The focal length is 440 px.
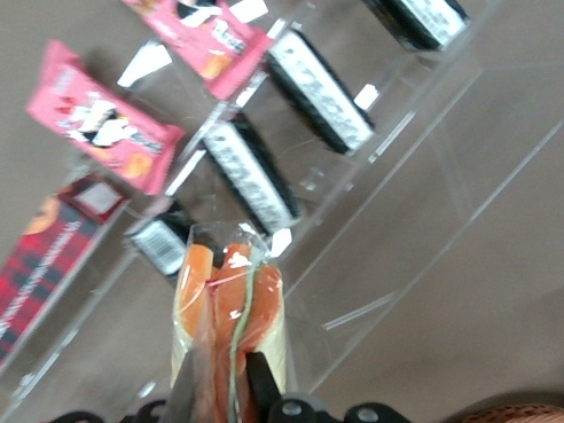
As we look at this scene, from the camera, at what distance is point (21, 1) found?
35.4 centimetres

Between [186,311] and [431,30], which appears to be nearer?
[186,311]

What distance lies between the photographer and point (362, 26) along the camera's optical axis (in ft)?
1.238

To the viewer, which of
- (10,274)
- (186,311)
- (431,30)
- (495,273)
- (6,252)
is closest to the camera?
(186,311)

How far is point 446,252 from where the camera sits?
0.437 m

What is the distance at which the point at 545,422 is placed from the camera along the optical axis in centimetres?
42.0

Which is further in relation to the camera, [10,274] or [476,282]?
[476,282]

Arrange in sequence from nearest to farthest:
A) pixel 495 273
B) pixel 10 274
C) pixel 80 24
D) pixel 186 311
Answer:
pixel 186 311 < pixel 10 274 < pixel 80 24 < pixel 495 273

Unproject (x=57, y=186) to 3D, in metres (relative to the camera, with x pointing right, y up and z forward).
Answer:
(-0.205, 0.023, 0.392)

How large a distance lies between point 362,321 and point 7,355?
0.316m

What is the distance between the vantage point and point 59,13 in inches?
14.12

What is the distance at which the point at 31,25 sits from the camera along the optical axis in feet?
1.179

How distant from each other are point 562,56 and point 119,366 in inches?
19.90

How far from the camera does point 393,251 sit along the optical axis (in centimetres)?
43.2

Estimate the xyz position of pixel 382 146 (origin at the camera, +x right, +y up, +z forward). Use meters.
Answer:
(0.090, 0.059, 0.407)

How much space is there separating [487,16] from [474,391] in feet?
1.222

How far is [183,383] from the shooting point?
0.403 feet

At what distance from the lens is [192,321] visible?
0.154 meters

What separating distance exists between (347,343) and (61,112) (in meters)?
0.339

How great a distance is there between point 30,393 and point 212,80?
375 mm

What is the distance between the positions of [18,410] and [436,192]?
48.1 cm

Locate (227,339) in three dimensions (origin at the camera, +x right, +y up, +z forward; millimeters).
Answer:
(-18, -42, 144)

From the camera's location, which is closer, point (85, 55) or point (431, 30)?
point (431, 30)
